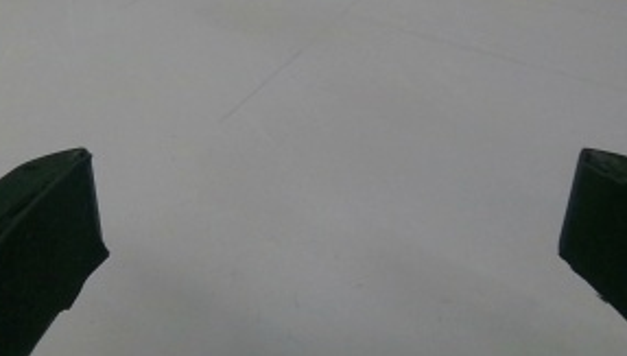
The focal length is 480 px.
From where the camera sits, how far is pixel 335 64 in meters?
0.255

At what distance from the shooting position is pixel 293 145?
8.03 inches

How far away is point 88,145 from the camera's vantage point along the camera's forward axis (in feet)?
0.632

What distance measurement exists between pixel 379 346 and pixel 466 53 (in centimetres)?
19.3

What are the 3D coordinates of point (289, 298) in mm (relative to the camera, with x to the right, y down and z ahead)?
(-8, 38, 151)

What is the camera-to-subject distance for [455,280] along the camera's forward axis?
162 millimetres

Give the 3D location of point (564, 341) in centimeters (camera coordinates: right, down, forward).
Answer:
(7.6, 4.9, 15.0)

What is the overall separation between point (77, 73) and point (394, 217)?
0.558ft

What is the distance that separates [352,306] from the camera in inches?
5.96

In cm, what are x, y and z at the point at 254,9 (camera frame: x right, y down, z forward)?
(-3.8, -10.7, 29.5)

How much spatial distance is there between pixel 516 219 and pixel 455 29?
0.513ft

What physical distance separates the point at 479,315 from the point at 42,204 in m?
0.131

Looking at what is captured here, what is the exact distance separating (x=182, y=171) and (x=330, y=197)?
0.060m

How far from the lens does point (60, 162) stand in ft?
0.256

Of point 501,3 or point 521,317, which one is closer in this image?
point 521,317

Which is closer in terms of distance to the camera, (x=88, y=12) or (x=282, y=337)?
(x=282, y=337)

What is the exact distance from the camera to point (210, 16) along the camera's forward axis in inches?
11.19

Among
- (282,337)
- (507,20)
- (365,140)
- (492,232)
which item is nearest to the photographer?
(282,337)

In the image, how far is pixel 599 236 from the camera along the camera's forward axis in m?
0.083

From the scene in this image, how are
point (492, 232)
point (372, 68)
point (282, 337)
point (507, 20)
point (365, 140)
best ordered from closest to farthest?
point (282, 337), point (492, 232), point (365, 140), point (372, 68), point (507, 20)

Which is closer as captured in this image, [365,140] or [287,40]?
[365,140]

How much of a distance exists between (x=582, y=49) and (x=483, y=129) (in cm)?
12.2

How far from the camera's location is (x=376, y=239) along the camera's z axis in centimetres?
17.2
